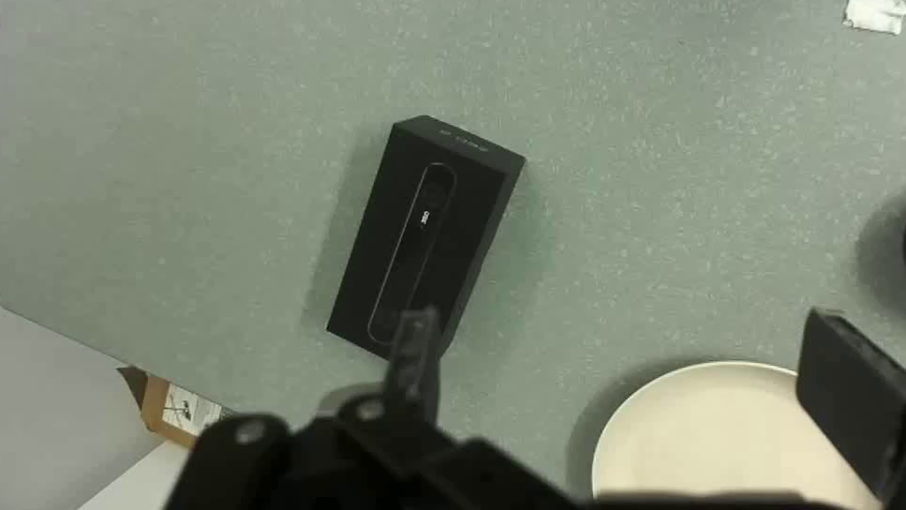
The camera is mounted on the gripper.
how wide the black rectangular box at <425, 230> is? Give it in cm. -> Around 11.0 cm
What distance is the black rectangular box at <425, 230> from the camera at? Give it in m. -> Around 0.574 m
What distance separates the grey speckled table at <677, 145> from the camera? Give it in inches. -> Around 22.5 in
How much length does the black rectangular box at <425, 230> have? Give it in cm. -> Around 21.4 cm
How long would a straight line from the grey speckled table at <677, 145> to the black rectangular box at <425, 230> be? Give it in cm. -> Around 22.1 cm
